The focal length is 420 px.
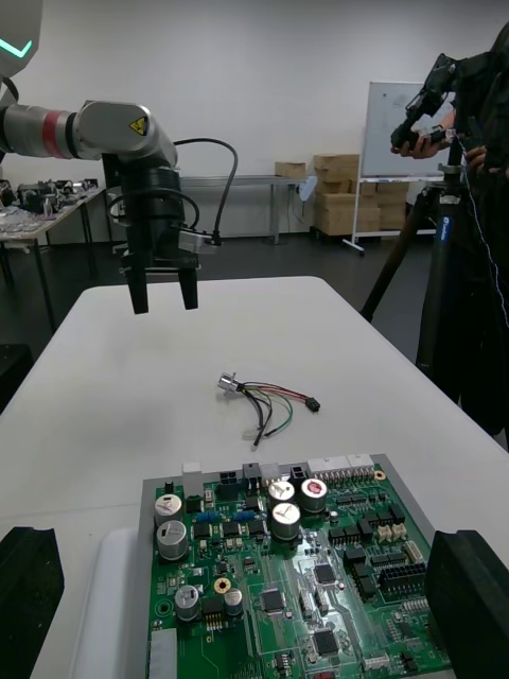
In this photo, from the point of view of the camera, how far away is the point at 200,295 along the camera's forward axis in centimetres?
117.5

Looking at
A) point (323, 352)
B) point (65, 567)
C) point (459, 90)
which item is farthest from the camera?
point (459, 90)

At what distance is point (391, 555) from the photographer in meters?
0.25

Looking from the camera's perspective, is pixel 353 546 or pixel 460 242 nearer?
pixel 353 546

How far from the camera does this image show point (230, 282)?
128.0 centimetres

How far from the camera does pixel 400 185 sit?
504.3cm

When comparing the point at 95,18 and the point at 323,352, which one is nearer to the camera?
the point at 323,352

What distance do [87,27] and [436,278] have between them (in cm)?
491.5

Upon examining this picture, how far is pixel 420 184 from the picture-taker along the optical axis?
5.17 meters

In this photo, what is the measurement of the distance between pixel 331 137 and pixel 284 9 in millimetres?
1404

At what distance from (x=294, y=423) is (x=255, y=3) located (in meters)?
5.32

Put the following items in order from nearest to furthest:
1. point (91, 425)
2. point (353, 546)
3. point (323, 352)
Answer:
1. point (353, 546)
2. point (91, 425)
3. point (323, 352)

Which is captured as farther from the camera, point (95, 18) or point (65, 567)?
point (95, 18)

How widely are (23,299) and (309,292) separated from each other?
3020 mm

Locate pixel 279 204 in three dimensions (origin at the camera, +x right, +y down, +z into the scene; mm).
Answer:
(398, -1766, 5391)

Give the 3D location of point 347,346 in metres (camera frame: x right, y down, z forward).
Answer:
(0.204, 0.012, 0.865)

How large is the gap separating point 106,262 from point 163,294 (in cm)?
366.9

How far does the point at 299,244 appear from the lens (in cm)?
528.1

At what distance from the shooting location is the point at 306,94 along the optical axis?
4.81 metres

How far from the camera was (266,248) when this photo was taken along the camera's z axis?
504.7 cm

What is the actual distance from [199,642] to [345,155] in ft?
18.07

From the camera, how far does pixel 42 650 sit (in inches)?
13.04

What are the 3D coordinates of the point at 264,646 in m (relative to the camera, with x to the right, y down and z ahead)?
(0.008, 0.155, 0.208)
